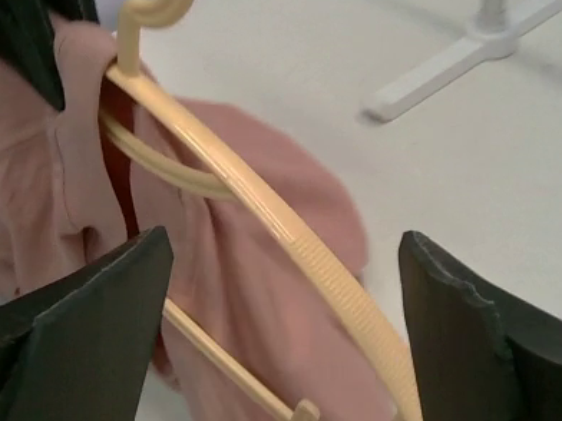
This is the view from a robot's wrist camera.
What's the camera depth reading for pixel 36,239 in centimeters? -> 28.1 cm.
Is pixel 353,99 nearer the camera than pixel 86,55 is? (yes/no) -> No.
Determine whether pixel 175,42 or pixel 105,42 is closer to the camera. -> Pixel 105,42.
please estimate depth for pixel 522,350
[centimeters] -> 7.2 cm.
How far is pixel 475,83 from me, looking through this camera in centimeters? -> 58.5 cm.
